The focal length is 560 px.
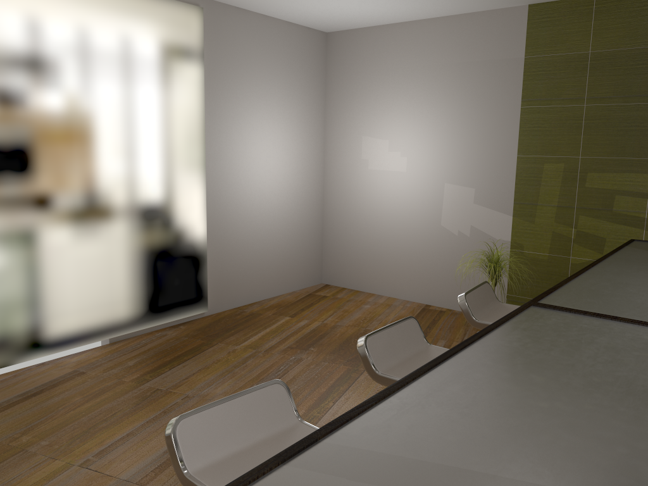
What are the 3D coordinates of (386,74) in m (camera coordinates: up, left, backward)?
(1.68, -0.63, -5.62)

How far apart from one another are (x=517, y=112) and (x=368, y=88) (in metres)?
1.59

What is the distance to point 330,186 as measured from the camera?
6.22 meters

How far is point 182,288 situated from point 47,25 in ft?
7.33

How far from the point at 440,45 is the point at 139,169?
295 centimetres

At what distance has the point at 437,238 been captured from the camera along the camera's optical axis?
5491 mm

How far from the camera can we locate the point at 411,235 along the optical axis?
5.66m

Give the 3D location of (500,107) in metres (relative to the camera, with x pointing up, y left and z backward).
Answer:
(1.19, -1.56, -4.96)

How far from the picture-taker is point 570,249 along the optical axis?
4739 millimetres

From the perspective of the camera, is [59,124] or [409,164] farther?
[409,164]

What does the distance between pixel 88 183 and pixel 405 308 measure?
10.1 ft

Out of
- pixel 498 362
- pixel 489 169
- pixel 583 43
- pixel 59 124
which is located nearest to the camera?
pixel 498 362

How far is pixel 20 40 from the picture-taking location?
358 centimetres

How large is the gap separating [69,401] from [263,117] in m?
3.11

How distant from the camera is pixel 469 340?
3.86 ft

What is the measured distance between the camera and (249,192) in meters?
5.37

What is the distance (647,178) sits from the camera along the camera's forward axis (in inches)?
170

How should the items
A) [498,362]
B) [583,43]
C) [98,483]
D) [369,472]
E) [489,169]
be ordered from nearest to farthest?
[369,472], [498,362], [98,483], [583,43], [489,169]

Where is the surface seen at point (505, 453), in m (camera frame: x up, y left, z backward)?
(-0.28, -0.24, -0.74)

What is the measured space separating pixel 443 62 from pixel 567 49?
1094mm

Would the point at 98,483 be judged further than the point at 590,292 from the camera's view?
Yes

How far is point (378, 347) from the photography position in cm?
207

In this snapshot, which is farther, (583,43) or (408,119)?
(408,119)
